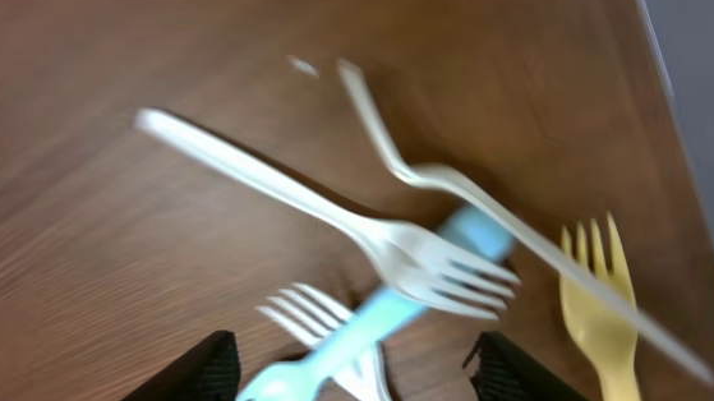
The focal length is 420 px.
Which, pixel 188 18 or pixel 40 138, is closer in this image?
pixel 188 18

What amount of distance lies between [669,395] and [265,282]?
0.17 meters

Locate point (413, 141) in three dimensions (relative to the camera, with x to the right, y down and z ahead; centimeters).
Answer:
(2.2, -2.3, 16.1)

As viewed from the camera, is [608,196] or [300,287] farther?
[300,287]

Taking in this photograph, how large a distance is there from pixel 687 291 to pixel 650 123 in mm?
65

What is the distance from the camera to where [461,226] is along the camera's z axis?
0.15 meters

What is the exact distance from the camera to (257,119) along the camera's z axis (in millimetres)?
171

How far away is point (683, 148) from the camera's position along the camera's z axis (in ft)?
0.47

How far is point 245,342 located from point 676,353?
17.7cm

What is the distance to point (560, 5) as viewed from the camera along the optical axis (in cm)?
14.4

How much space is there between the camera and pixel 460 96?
0.509ft

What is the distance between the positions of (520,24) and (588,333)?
4.63 inches

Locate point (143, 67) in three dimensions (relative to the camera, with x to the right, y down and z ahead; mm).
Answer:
(-91, -57, 177)

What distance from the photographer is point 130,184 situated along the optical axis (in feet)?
0.61

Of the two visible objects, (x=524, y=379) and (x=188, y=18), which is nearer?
(x=524, y=379)

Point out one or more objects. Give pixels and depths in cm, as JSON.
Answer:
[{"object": "yellow fork", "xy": [603, 310], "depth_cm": 15.2}, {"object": "light blue fork", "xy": [373, 331], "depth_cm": 16.8}]

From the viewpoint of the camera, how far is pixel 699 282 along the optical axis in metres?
0.15

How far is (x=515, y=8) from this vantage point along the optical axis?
14.7 cm
